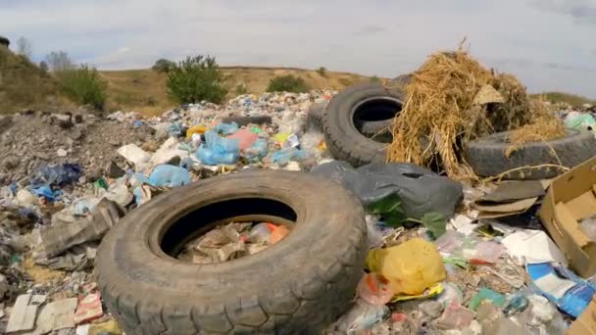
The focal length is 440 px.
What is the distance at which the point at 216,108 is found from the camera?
868cm

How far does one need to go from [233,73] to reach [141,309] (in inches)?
1382

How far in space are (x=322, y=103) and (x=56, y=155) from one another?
362cm

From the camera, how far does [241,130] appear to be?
221 inches

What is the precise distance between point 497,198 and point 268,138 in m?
3.24

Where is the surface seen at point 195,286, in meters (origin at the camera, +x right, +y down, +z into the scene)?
(-0.47, 0.55, 2.03)

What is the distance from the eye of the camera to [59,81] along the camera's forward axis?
74.9 feet

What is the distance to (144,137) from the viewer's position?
632 centimetres

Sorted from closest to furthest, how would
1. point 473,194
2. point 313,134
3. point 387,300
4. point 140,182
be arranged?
point 387,300 → point 473,194 → point 140,182 → point 313,134

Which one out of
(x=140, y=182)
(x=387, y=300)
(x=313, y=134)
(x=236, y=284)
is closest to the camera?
(x=236, y=284)

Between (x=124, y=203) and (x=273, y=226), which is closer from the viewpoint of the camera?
(x=273, y=226)

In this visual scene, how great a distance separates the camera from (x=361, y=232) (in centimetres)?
233

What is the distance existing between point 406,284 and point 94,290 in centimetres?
214

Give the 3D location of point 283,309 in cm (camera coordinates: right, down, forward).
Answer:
(-6, 63, 196)

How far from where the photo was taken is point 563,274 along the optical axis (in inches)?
102

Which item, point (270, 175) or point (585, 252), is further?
point (270, 175)

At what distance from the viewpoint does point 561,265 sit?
265cm

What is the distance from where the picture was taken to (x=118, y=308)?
2.14 metres

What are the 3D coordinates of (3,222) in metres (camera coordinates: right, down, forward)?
(-2.65, 0.50, 3.95)

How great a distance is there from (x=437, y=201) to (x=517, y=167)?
85 centimetres

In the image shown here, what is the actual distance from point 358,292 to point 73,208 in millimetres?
3197

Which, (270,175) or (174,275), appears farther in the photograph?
(270,175)

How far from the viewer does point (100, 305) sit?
9.44 ft
